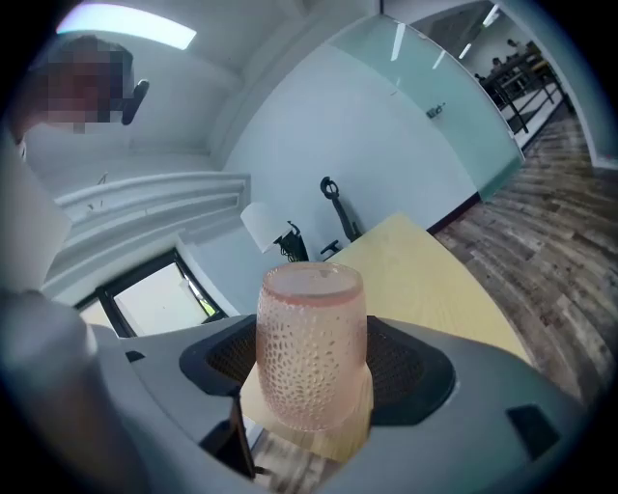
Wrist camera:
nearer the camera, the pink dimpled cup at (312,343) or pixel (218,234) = The pink dimpled cup at (312,343)
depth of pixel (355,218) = 1.50 m
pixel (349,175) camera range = 1.36 m
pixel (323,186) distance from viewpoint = 1.15 m
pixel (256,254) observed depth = 1.78 m
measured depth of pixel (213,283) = 1.22 m
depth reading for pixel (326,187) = 1.25 m
